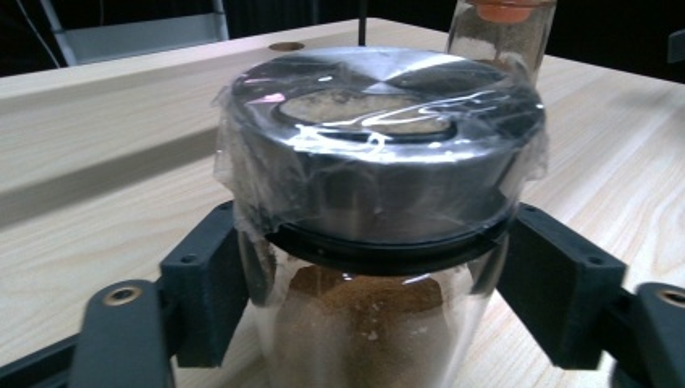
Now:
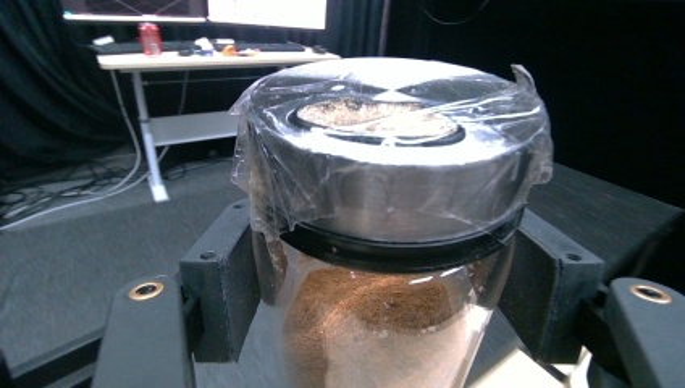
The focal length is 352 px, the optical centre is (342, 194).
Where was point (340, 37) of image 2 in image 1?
out of view
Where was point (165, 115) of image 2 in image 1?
[83, 26]
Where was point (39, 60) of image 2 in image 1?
out of view
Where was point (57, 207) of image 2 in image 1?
out of view
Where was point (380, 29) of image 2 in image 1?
out of view
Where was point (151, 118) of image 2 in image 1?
[66, 30]
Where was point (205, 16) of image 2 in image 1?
out of view
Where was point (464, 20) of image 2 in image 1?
out of view
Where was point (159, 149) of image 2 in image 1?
hidden
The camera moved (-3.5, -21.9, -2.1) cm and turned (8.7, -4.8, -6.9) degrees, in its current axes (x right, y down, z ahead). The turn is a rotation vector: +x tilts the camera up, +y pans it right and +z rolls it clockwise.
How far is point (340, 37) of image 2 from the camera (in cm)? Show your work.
Match in image 1: out of view, so can't triangulate
Depth by eye ≈ 194.3 cm
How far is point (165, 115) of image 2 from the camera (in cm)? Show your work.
Match in image 1: (83, 26)
Lens distortion: small
Without the rotation = (83, 26) rotated by (-8.7, 4.8, 6.9) degrees = (156, 70)
Shift in y = 70 - 115 = -45 px
Pixels from centre = 70 - 194 = -124 px
Depth = (focal length * move down - pixels from centre * move ahead) / shift = (352 * (-21.9) - (-124) * (-2.1)) / (-45) = (-7708.8 - 260.4) / (-45) = -7969.2 / (-45) = 177.1 cm
